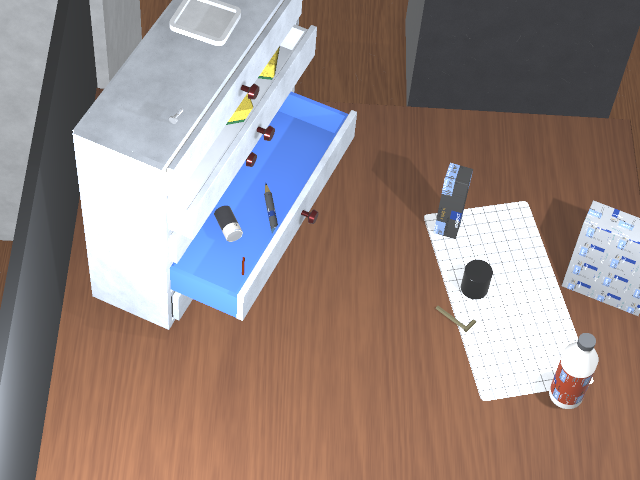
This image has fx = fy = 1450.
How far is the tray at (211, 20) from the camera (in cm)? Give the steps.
Real size ≈ 10.4 cm
Endpoints: (177, 9), (233, 28)
Size in pixels = sqrt((233 - 177)^2 + (28 - 9)^2) = 59 px
Depth = focal length * real size / size in pixels = 1450 * 10.4 / 59 = 255.6 cm
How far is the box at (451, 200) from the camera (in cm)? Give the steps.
Real size ≈ 4.5 cm
Endpoints: (441, 198), (464, 203)
Size in pixels = sqrt((464 - 441)^2 + (203 - 198)^2) = 24 px
Depth = focal length * real size / size in pixels = 1450 * 4.5 / 24 = 271.9 cm
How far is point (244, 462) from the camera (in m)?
2.51
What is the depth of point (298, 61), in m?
2.60
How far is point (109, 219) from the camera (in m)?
2.46
